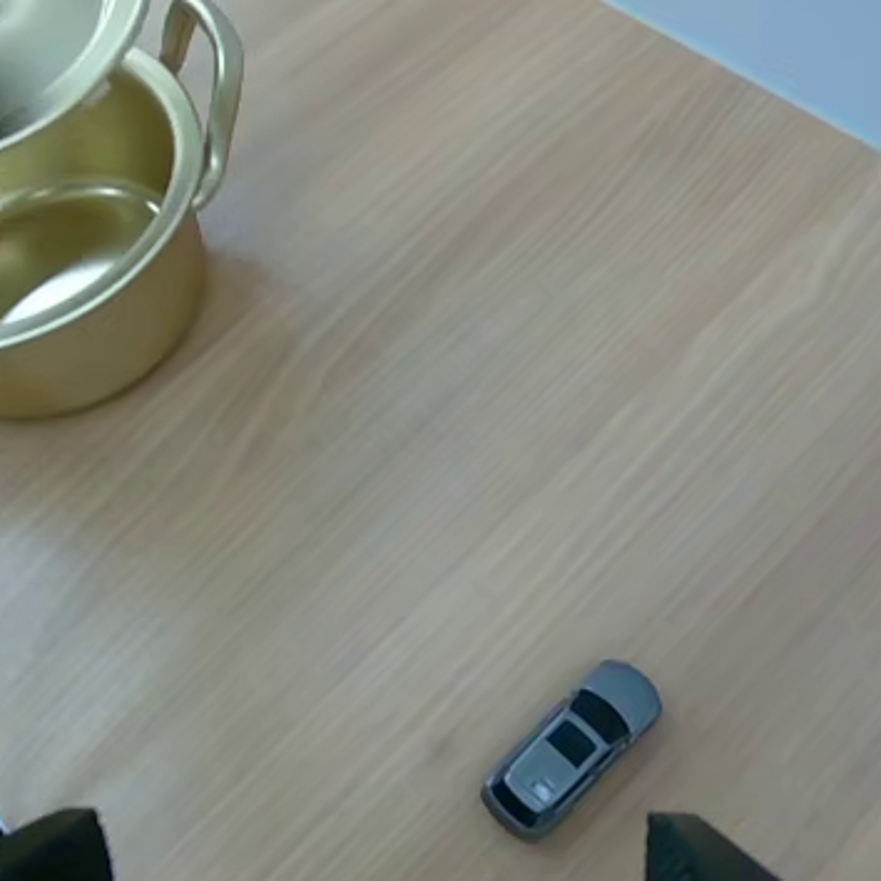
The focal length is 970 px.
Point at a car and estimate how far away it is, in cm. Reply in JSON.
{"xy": [533, 790], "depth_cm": 30.0}
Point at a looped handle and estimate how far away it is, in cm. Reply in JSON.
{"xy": [217, 140], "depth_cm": 36.1}
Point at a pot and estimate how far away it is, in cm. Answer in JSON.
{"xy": [28, 277], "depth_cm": 41.9}
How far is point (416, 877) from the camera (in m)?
0.312
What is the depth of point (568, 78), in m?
0.459
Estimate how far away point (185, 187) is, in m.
0.347
